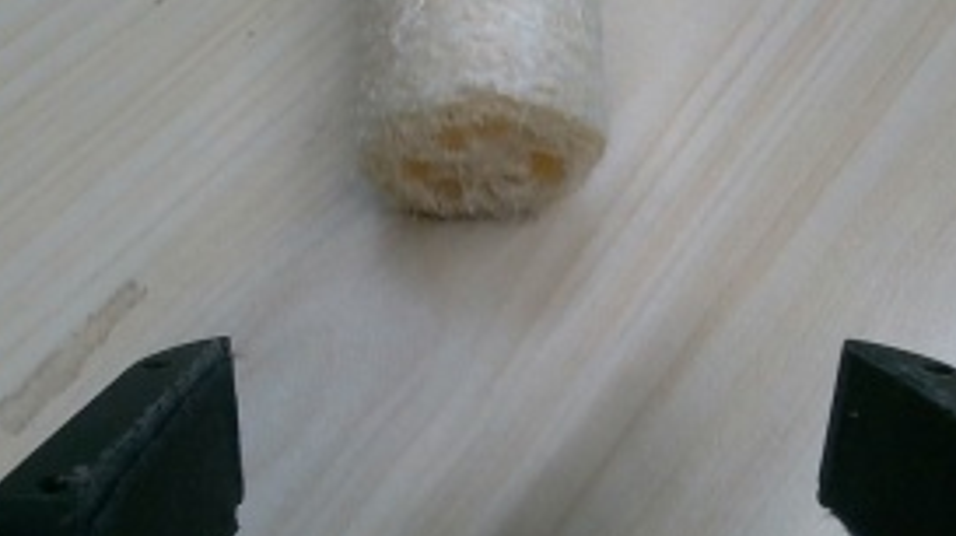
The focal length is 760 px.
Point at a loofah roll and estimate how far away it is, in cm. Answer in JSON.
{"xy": [485, 78], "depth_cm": 12.3}
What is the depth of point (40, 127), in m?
0.177
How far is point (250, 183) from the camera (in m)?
0.171
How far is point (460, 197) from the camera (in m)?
0.155
